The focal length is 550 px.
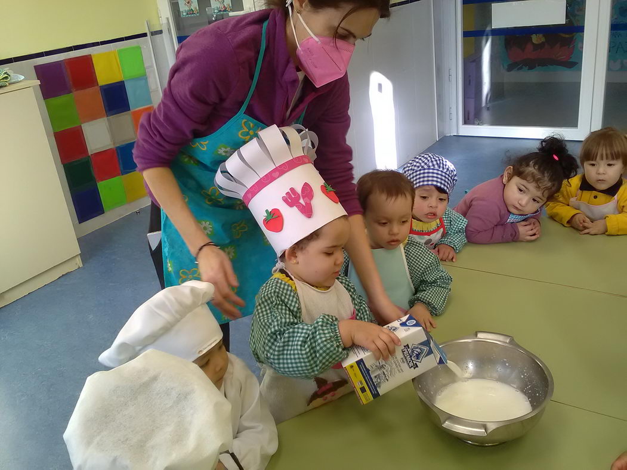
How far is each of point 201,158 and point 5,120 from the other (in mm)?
1879

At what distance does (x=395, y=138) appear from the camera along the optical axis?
12.4 ft

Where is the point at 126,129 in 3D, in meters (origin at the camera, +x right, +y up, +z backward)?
(-1.22, 0.69, -3.58)

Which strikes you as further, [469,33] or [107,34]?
[469,33]

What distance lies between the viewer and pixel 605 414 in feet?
3.04

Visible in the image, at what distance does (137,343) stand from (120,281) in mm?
2228

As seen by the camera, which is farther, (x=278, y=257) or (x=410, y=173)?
(x=410, y=173)

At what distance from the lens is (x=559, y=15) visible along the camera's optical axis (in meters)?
3.80

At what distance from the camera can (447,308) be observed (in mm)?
1270

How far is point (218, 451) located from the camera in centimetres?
59

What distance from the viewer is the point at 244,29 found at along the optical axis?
1.00 m

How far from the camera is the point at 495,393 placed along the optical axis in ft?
3.13

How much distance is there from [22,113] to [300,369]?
2297mm

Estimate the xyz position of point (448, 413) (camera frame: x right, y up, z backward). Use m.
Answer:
(0.21, -0.28, -0.87)

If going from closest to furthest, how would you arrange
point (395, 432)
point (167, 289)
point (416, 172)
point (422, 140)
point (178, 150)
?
1. point (167, 289)
2. point (395, 432)
3. point (178, 150)
4. point (416, 172)
5. point (422, 140)

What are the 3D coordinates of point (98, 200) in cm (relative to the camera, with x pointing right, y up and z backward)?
(-136, 22, -347)

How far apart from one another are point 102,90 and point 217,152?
2.63 m

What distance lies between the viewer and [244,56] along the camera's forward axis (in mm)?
989

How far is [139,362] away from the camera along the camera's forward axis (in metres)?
0.63

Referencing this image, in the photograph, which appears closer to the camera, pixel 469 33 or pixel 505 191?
pixel 505 191

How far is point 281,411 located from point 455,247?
2.44 feet

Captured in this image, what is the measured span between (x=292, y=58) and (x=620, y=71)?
11.8 ft

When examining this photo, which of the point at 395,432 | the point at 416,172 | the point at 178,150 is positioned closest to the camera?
the point at 395,432
